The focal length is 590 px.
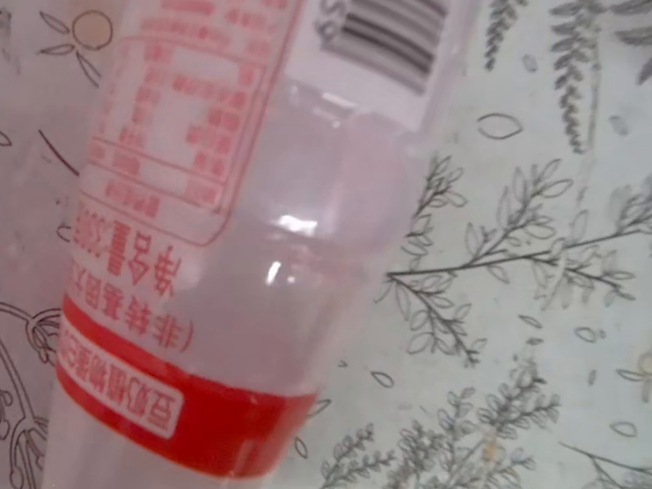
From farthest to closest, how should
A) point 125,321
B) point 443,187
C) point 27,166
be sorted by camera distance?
point 443,187
point 27,166
point 125,321

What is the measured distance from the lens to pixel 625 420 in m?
0.167

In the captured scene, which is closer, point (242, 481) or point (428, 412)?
point (242, 481)

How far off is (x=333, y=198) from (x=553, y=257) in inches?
3.57

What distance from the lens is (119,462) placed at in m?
0.086

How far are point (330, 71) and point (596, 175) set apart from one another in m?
0.102

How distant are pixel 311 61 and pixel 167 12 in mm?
21

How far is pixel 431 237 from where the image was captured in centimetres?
14.8

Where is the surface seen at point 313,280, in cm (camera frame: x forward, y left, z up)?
(8.5, 0.3, -0.5)

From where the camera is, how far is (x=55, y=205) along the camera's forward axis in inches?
4.58

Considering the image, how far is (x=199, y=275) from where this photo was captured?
80 mm

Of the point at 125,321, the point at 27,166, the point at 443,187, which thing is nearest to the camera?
the point at 125,321

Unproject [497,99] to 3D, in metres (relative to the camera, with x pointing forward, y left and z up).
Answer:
(0.152, -0.036, 0.031)

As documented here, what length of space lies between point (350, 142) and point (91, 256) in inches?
1.58

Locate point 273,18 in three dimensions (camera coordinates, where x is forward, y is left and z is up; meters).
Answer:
(0.076, 0.007, 0.027)

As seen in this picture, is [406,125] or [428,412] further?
[428,412]

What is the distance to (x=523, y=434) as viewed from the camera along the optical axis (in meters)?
0.158

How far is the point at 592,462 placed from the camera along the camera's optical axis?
16.5 centimetres

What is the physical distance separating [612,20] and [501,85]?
0.030 meters

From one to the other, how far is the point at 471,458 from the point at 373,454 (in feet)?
0.078

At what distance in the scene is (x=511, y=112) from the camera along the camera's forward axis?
0.153 m

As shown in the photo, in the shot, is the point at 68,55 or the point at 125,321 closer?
the point at 125,321

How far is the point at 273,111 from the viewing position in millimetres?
77
